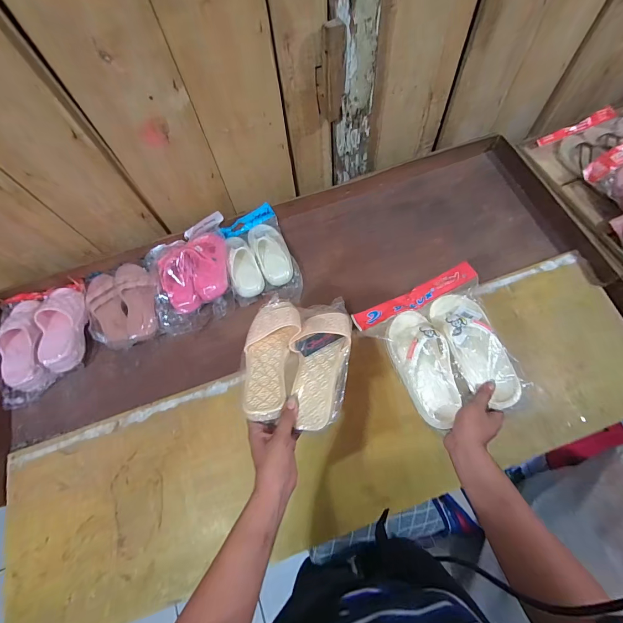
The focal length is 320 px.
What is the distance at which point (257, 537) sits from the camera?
385mm

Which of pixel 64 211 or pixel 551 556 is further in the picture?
pixel 64 211

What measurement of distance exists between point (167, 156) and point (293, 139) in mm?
315

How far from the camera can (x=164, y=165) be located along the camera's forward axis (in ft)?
2.52

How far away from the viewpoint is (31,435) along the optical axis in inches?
29.70

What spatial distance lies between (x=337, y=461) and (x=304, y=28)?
885 millimetres

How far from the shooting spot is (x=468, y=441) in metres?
0.47

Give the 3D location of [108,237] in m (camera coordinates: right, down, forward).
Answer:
(-0.566, -0.206, 0.894)

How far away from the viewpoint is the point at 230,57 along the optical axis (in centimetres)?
64.1

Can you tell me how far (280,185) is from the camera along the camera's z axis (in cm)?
95.8

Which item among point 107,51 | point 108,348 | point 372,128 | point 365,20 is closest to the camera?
point 107,51

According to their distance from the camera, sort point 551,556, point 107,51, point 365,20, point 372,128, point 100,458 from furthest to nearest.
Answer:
point 372,128, point 100,458, point 365,20, point 107,51, point 551,556

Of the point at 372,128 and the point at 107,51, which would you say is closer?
the point at 107,51

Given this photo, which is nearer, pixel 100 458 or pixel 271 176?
pixel 100 458

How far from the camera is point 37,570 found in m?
0.64

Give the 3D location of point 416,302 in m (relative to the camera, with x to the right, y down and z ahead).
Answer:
(0.204, -0.017, 0.622)

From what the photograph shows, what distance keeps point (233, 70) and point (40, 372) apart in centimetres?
81.1

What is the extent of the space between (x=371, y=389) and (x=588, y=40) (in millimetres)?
1114

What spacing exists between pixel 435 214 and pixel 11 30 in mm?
931

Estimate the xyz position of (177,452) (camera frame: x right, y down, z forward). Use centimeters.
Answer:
(-30.0, 31.6, 71.8)

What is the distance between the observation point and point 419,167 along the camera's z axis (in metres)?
1.00

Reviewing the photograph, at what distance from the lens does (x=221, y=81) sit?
67.0cm

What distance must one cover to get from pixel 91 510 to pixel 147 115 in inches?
32.99
